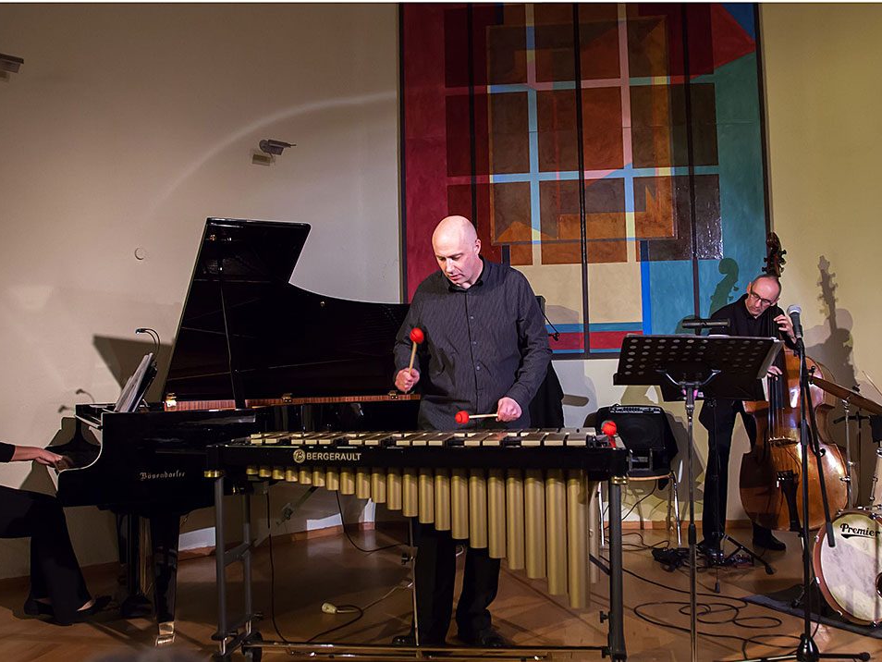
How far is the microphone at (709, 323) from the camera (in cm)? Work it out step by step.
Opposite edges: (679, 323), (731, 326)
True size across the line of sight ≈ 24.6 cm
Apparent size = √((731 − 679)² + (326 − 323)²) = 52 px
Focal length ≈ 830 px
Distance from the camera = focal length × true size ÷ apparent size = 830 × 24.6 ÷ 52 = 392.7 cm
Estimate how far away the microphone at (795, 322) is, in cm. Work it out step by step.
Opposite edges: (792, 304), (800, 340)
True size across the line of sight ≈ 13.6 cm
Apparent size = √((800 − 792)² + (340 − 304)²) = 37 px
Distance from the camera = focal length × true size ÷ apparent size = 830 × 13.6 ÷ 37 = 305.1 cm
